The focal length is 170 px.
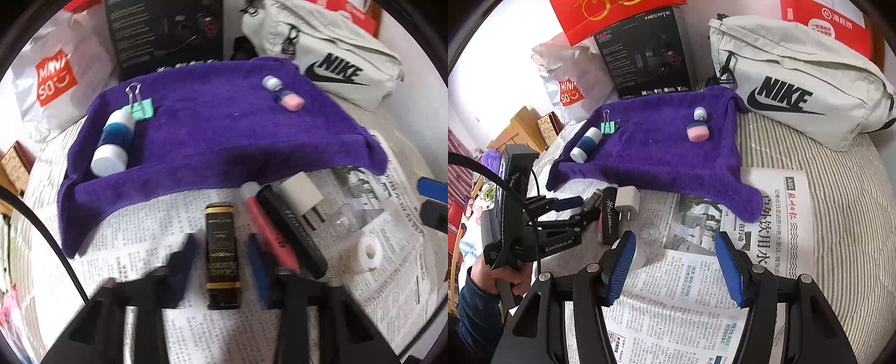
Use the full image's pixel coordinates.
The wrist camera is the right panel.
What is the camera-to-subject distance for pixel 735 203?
7.16 inches

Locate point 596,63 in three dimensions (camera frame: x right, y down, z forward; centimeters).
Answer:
(-21.2, -33.9, 32.9)

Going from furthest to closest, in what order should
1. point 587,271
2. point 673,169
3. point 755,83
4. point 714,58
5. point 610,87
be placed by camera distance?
point 610,87, point 714,58, point 755,83, point 673,169, point 587,271

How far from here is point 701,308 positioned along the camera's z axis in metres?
0.138

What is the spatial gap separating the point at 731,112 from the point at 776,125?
0.096 metres

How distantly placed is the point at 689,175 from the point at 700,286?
4.81 inches

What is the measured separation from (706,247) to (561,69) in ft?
1.567

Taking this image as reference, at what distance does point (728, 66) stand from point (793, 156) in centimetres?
18.9

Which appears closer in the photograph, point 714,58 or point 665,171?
point 665,171

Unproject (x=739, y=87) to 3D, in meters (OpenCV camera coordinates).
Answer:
(0.115, -0.187, 0.258)

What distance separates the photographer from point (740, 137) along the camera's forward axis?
0.263 meters

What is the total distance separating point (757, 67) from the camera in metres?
0.206

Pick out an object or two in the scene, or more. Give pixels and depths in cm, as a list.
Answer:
- Miniso bag (571, 81): 30.9 cm
- purple towel (660, 151): 27.5 cm
- white charger plug (627, 202): 20.9 cm
- pink eraser (698, 134): 25.6 cm
- Nike bag (798, 84): 17.3 cm
- small white cap (700, 113): 28.0 cm

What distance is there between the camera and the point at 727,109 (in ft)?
0.904

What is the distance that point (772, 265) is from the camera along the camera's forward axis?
14.8 cm

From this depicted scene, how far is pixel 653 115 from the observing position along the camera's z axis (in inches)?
13.67

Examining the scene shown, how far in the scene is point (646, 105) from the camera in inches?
13.78

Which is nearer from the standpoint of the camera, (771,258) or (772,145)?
(771,258)
